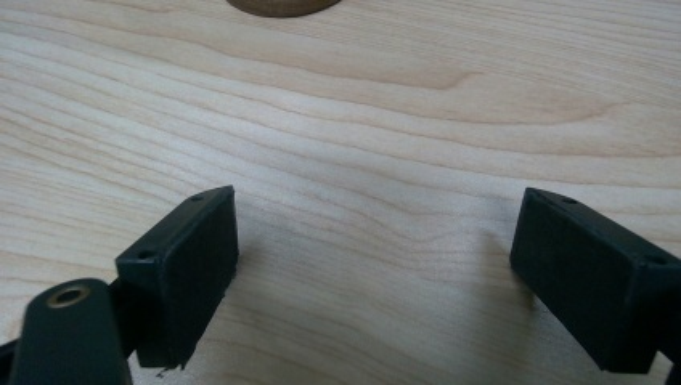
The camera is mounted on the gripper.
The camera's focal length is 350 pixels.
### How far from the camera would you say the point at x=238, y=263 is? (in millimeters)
102 mm.

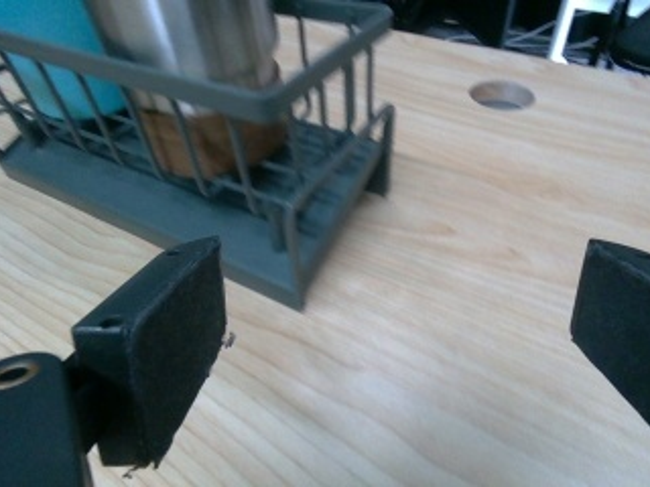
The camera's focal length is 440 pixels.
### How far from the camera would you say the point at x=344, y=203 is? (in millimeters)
212 mm.

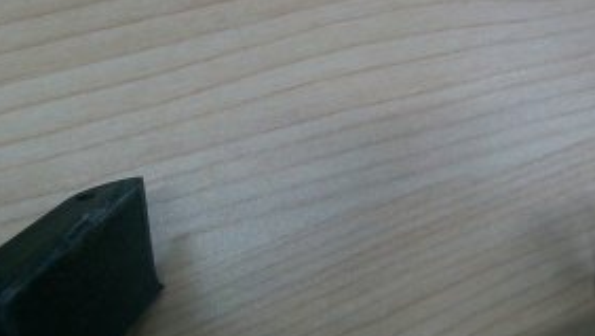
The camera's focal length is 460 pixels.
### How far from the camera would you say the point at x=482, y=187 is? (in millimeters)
103 mm.

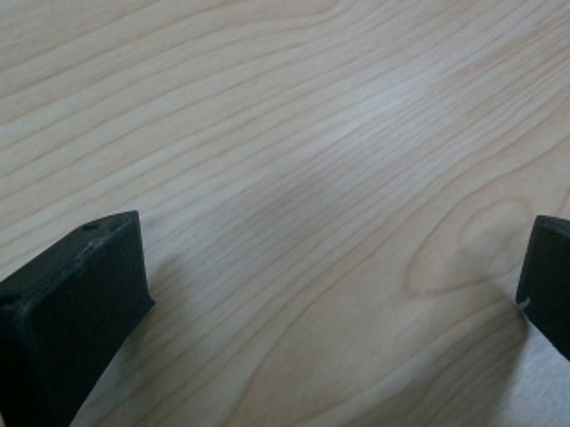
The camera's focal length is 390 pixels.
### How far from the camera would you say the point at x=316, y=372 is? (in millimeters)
91 mm.

